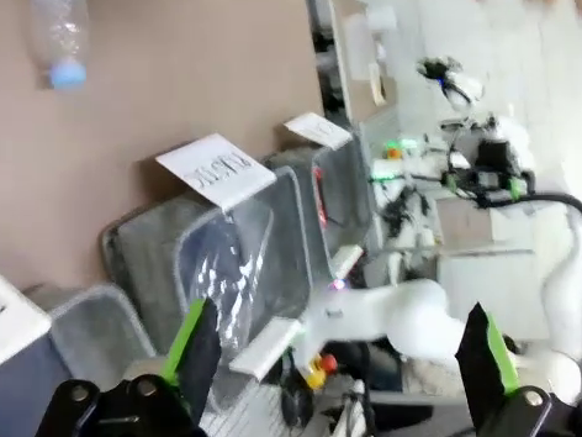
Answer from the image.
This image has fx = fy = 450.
**Camera-to-spot at 463,159 range? No need to be exact. Say it as you would aloud.**
seventy-three centimetres

**Report the depth value at the spot at 454,245. No need to be exact. Say it as you would aloud.**
two hundred eighty-six centimetres

**What distance is the spot at 196,143 from the camera at? No need to be exact. Say it as you would aloud.**
fifty-three centimetres

**How much further from the lens than the spot at 286,156 is the spot at 506,47? No need to be exact. Say it as you would aloud.**
two hundred fifteen centimetres

**For the spot at 482,410 and the spot at 67,273, whose distance to the camera is larger?**
the spot at 67,273

